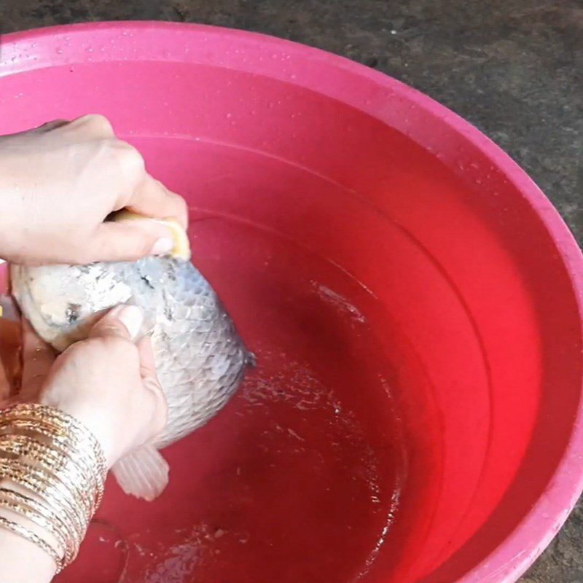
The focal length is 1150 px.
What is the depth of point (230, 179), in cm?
100.6
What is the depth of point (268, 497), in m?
0.925
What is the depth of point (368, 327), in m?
1.017
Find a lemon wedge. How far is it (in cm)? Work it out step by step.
Pixel: (171, 226)
Edge pixels: (119, 210), (189, 247)
Size in pixels = √((189 − 119)² + (247 − 210)²) = 79 px
Actual size ≈ 5.5 cm
Distance = focal length × actual size / size in pixels = 1150 × 5.5 / 79 = 80.1 cm
